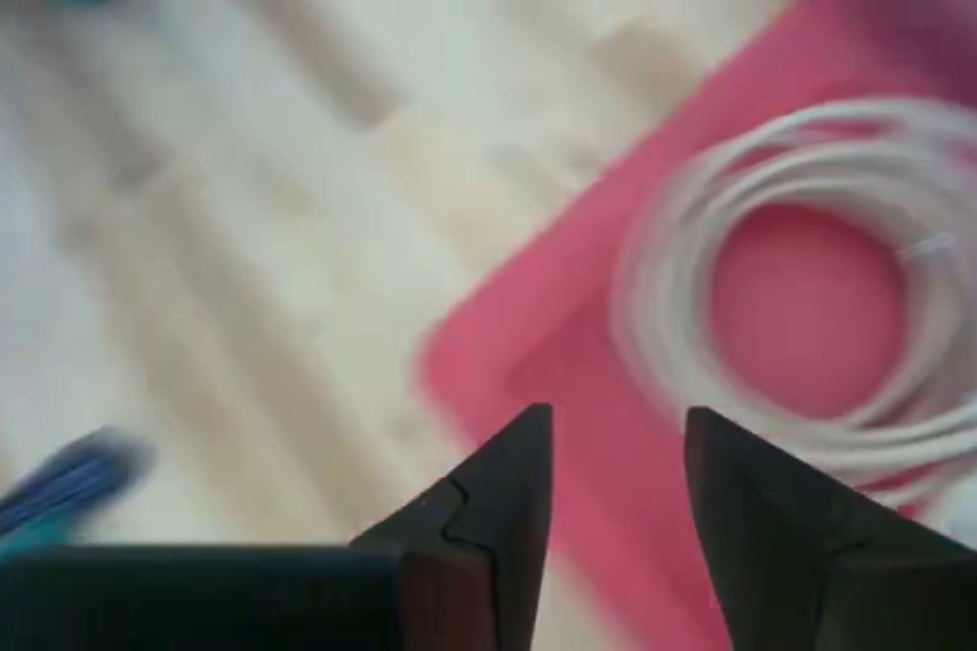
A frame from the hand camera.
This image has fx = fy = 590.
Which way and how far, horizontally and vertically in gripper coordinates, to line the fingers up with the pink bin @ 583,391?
The gripper should go 0.3 centimeters left and 6.4 centimeters down.
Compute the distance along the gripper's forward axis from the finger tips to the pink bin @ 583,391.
Still 14.5 centimeters.
